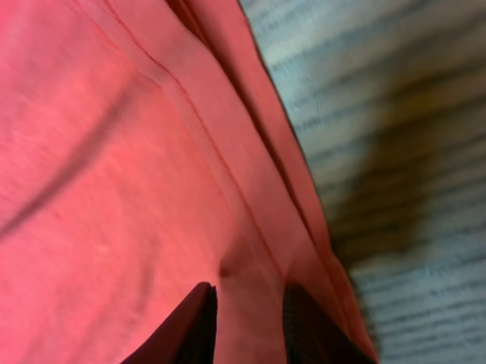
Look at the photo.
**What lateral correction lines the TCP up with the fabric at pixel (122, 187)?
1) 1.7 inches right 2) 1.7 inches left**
2

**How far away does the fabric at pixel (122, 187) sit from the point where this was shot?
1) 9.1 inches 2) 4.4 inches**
2

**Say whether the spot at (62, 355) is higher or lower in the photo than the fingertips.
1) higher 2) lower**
2

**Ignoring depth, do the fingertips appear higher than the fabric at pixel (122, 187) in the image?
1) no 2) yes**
1

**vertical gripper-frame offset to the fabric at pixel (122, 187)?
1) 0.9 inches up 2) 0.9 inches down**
1

